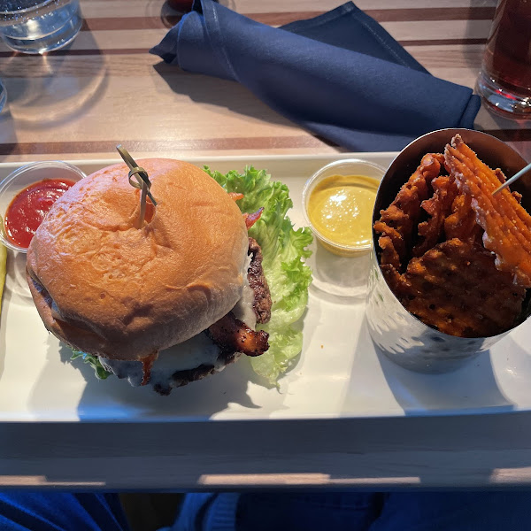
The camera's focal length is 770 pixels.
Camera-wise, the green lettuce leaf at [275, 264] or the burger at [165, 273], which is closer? The burger.
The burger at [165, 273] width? 129 millimetres.
